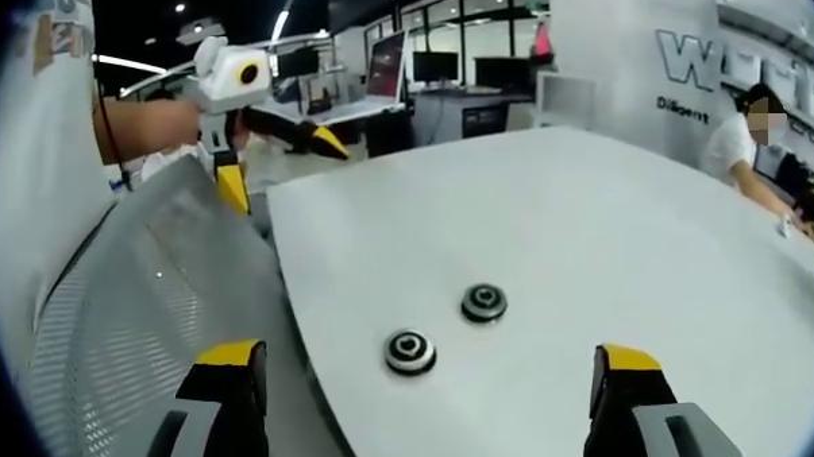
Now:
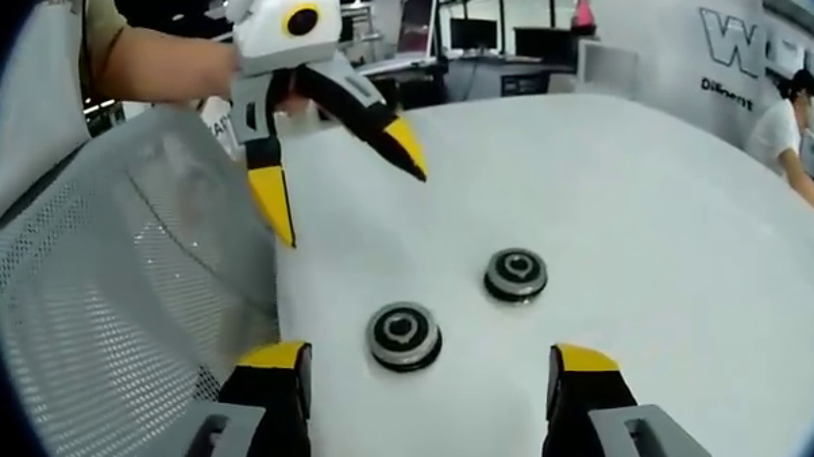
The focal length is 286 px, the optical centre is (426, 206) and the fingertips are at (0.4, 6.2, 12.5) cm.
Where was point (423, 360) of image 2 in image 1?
[426, 366]
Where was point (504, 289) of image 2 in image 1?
[476, 313]
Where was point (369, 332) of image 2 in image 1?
[385, 348]
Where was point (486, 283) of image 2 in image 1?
[463, 310]
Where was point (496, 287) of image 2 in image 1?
[470, 313]
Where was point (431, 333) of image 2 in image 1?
[429, 347]
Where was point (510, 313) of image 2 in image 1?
[484, 331]
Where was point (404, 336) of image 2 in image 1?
[411, 350]
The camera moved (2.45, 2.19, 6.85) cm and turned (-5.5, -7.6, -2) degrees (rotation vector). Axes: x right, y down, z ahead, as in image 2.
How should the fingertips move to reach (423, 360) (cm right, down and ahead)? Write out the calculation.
Same point in image 1: (426, 366)
Lens distortion: significant, but it mostly cancels in the depth
With the camera's turn undone = (426, 366) rotated by (5.5, 7.6, 2) degrees = (458, 333)
Shift in x = 458 - 423 = 35 px
Pixels from centre = 458 - 426 = 32 px
Depth = (focal length × move right - pixels from centre × move ahead) / shift = (286 × 2.45 - 32 × 6.85) / 35 = (700.7 - 219.2) / 35 = 481.5 / 35 = 13.8 cm
Right of the camera ≈ -0.2 cm
Down from the camera ≈ 8.3 cm
Offset = (right, down, depth) - fingertips = (-0.2, 8.3, 13.8) - (0.4, 6.2, 12.5) = (-0.6, 2.1, 1.3) cm
Is that point where the fingertips would close? no
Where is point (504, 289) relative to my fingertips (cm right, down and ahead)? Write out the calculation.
Same point in image 1: (476, 313)
Lens distortion: small
With the camera's turn undone = (476, 313) rotated by (5.5, 7.6, 2) degrees = (511, 288)
Shift in x = 511 - 504 = 7 px, too small to triangulate
Estimated depth ≈ 17.6 cm
Right of the camera ≈ 5.0 cm
Down from the camera ≈ 5.4 cm
Offset = (right, down, depth) - fingertips = (5.0, 5.4, 17.6) - (0.4, 6.2, 12.5) = (4.6, -0.8, 5.1) cm
Is that point where the fingertips would close? no
